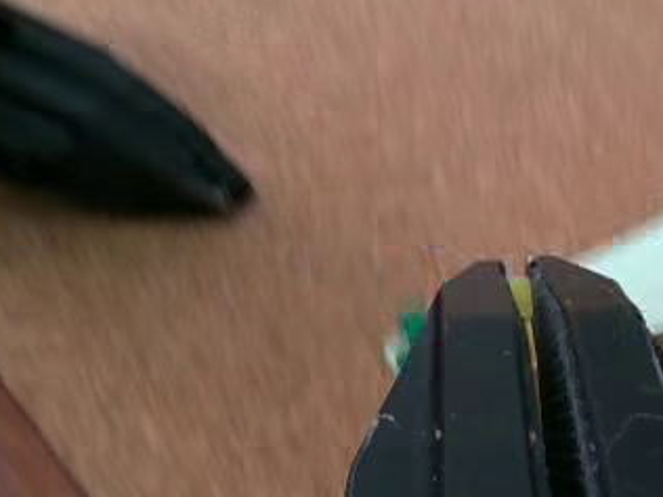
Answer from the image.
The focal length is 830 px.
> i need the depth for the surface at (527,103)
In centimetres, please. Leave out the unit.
21
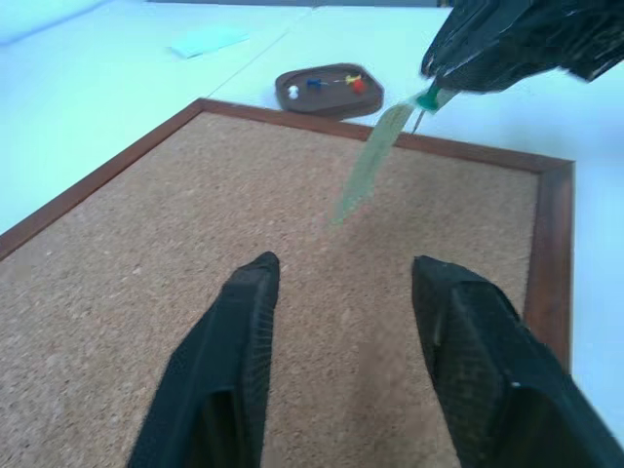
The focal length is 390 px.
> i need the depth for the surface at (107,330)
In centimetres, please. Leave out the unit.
17
